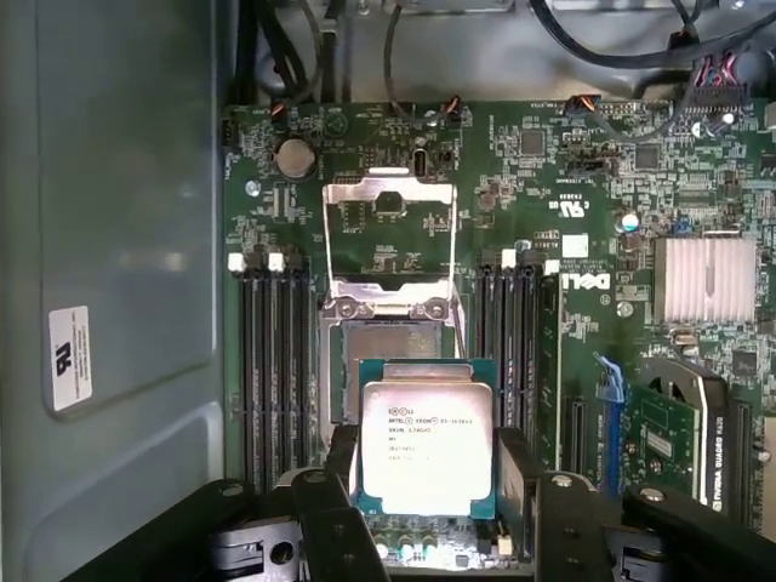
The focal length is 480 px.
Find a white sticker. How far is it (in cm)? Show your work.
Location: (68, 324)
Edges: (67, 308), (73, 403)
Size in the image = sqrt((73 - 67)^2 + (403 - 308)^2) = 95 px
Actual size ≈ 3.0 cm
Depth = focal length * actual size / size in the image = 480 * 3.0 / 95 = 15.2 cm
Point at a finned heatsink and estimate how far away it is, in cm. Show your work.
Location: (705, 275)
Edges: (705, 238), (705, 321)
Size in the image = 321 - 238 = 83 px
Actual size ≈ 4.1 cm
Depth = focal length * actual size / size in the image = 480 * 4.1 / 83 = 23.7 cm
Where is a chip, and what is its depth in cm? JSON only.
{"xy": [531, 140], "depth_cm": 24.5}
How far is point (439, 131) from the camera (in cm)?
24.8
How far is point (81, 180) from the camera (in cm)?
14.2
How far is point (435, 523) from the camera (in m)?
0.254
